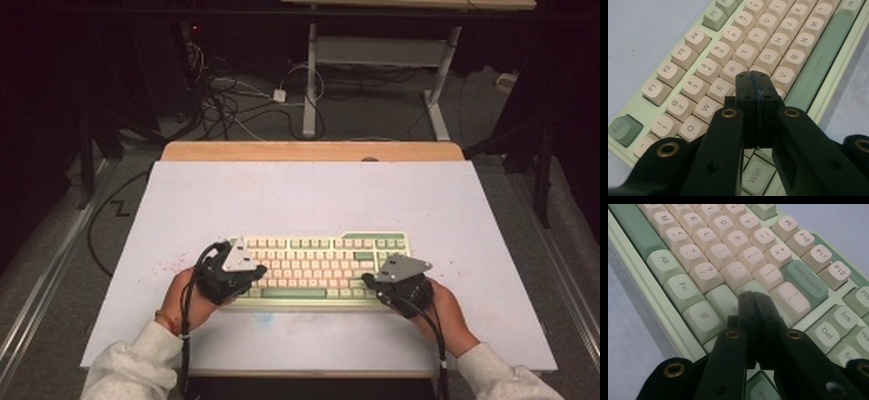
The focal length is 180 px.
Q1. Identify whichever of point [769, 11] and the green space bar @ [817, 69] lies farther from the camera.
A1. point [769, 11]

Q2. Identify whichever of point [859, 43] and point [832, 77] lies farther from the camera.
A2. point [859, 43]

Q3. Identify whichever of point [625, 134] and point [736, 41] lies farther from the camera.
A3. point [736, 41]

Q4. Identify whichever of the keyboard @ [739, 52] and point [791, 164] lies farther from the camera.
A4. the keyboard @ [739, 52]

